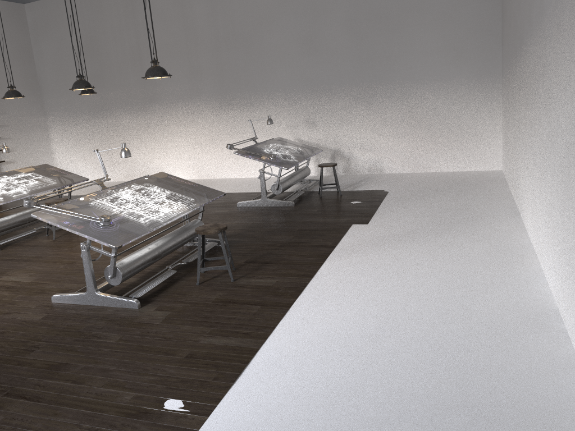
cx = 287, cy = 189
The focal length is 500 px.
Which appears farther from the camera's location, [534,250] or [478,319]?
[534,250]

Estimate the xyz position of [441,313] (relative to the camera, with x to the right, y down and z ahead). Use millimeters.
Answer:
(1177, 946, 3797)

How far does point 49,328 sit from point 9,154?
8.62m

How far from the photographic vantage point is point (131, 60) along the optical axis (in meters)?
11.2

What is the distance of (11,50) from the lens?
37.5ft

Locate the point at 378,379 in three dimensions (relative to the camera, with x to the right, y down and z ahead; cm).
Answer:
(55, 116, 302)

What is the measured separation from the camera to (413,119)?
30.9ft

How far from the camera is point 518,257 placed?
4.79 m

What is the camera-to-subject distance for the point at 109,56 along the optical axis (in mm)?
11320

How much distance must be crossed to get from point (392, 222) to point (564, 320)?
298 centimetres

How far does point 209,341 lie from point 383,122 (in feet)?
22.5

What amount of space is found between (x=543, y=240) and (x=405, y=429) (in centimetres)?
256

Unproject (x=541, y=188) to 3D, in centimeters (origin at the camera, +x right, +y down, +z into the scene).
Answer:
(227, -1, 444)

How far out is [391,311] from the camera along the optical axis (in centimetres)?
390

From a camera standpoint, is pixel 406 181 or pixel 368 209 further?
pixel 406 181

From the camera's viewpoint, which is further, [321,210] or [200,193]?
[321,210]

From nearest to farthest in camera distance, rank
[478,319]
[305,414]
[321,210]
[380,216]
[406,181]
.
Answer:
[305,414], [478,319], [380,216], [321,210], [406,181]

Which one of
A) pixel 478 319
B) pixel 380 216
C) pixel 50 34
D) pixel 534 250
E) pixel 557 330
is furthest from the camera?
pixel 50 34

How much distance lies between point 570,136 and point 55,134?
39.1 ft

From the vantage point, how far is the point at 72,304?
15.2ft

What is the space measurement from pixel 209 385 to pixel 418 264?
99.4 inches

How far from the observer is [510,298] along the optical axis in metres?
3.93

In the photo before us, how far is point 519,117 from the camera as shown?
607 centimetres
